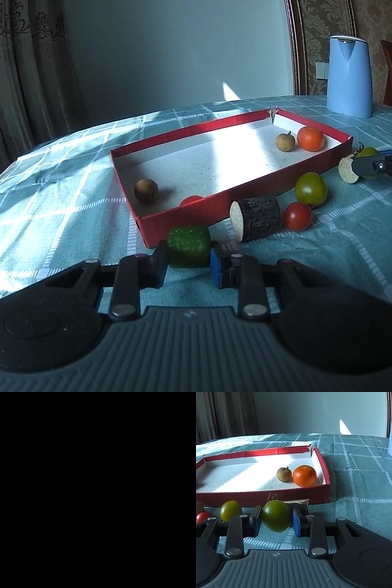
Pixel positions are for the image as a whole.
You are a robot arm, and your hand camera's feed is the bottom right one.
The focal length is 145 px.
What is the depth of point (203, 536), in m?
0.065
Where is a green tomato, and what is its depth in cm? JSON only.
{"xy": [276, 516], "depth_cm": 12.7}
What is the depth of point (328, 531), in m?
0.085
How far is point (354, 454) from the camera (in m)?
0.379
